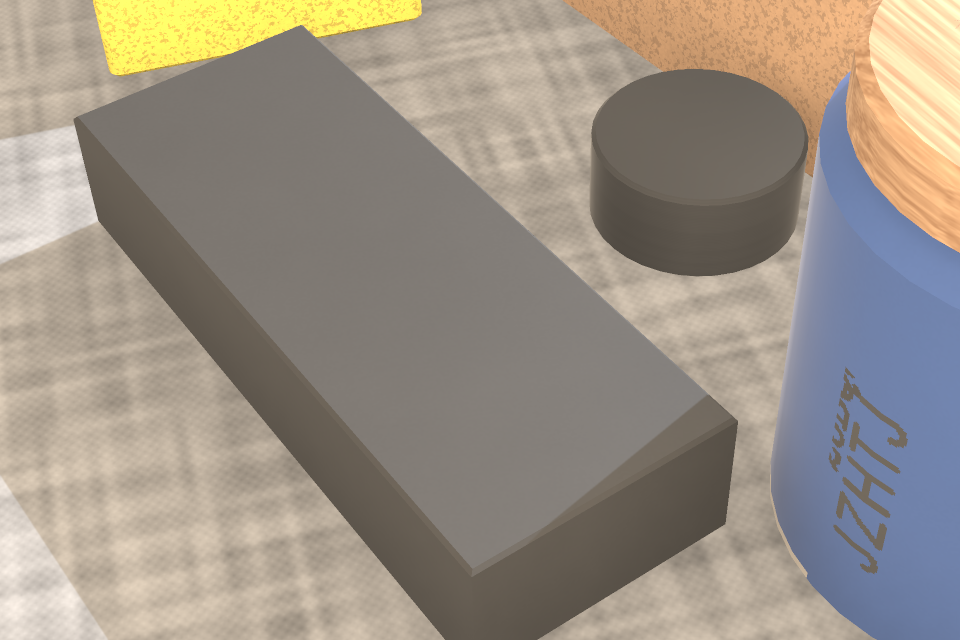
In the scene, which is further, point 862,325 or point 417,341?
point 417,341

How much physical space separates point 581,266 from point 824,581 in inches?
4.24

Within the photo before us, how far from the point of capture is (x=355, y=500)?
33.3 cm

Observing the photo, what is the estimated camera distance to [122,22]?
1.446ft

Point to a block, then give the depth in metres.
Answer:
[409, 340], 0.335 metres

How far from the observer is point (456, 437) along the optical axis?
317 mm

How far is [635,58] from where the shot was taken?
1.491ft

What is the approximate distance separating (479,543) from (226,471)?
0.255ft

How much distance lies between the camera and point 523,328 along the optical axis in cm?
33.7

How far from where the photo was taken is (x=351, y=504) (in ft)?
1.10

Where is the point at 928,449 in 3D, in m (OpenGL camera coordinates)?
(0.073, -0.021, -0.276)

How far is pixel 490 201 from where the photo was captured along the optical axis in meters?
0.36

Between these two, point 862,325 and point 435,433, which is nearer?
point 862,325

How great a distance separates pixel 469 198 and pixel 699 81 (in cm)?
7.6

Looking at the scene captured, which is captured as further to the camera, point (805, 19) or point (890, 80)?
point (805, 19)

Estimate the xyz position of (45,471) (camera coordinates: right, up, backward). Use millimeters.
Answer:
(-92, -32, -357)

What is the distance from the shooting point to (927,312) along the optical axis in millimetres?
259

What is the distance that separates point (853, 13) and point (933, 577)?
14.1 cm
